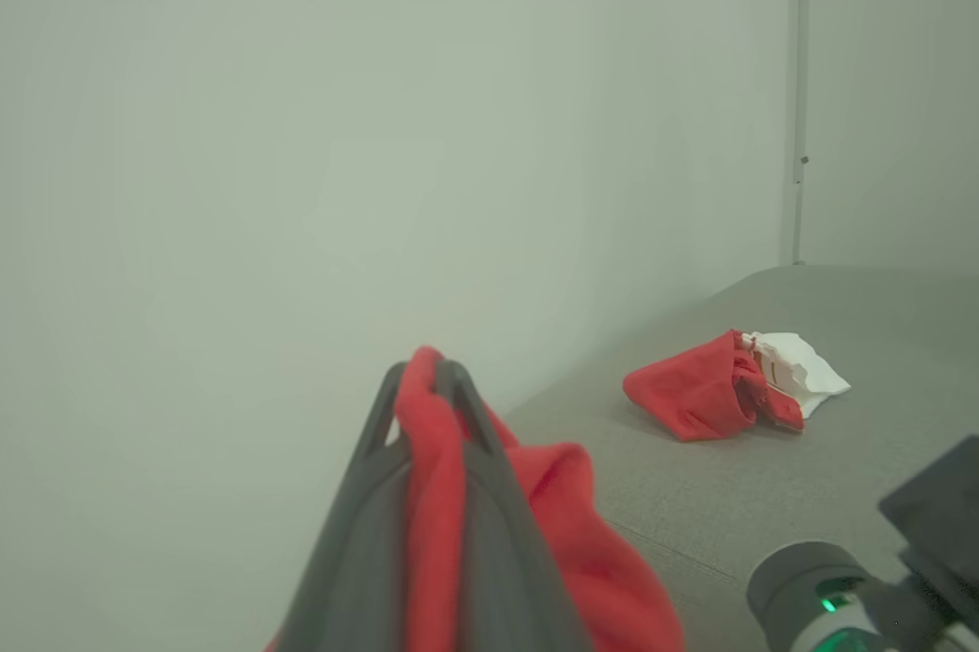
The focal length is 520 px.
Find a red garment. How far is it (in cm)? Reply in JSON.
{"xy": [704, 391], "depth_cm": 53.4}
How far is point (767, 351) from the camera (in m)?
0.537
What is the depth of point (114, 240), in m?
0.478
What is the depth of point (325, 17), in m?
0.560
